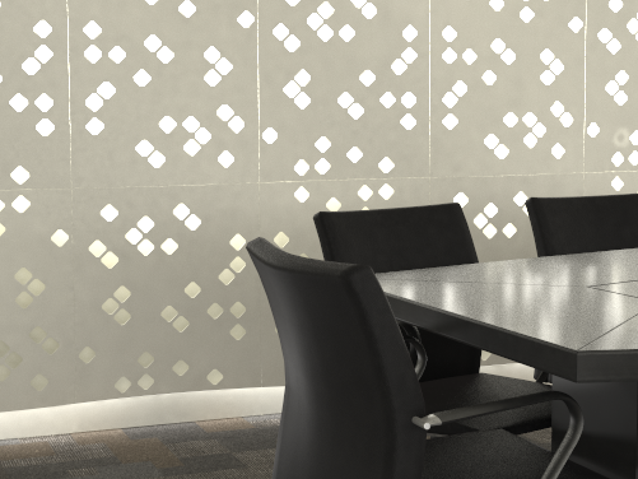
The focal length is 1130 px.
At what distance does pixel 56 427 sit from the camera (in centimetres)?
341

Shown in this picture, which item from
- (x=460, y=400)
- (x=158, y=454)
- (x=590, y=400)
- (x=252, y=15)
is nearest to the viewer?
(x=590, y=400)

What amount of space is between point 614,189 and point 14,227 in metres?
2.09

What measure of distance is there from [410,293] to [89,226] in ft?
5.36

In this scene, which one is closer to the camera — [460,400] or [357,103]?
[460,400]

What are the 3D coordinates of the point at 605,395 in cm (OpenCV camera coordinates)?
(46, 25, 190)

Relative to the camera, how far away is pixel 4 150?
10.6 feet

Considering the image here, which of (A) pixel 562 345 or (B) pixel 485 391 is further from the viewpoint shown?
(B) pixel 485 391

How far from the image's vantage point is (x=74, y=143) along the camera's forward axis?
3.29 meters

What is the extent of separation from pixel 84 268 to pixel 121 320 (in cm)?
23

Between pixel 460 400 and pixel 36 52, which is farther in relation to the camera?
pixel 36 52

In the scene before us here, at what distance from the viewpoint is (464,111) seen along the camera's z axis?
3793mm

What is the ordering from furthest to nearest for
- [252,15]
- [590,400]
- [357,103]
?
1. [357,103]
2. [252,15]
3. [590,400]

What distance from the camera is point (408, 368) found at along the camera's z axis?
156 centimetres

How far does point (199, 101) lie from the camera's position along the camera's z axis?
3.43 meters

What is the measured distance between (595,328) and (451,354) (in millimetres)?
978

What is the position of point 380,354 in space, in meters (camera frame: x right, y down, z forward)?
(0.08, 0.15, 1.54)

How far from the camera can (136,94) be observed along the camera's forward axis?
11.0 feet

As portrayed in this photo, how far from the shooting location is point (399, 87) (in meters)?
3.70

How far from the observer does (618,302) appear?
1.84 meters

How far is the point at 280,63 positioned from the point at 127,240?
733mm

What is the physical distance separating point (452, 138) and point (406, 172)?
0.64 ft

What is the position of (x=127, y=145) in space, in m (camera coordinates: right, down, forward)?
(-0.57, -0.28, 3.35)
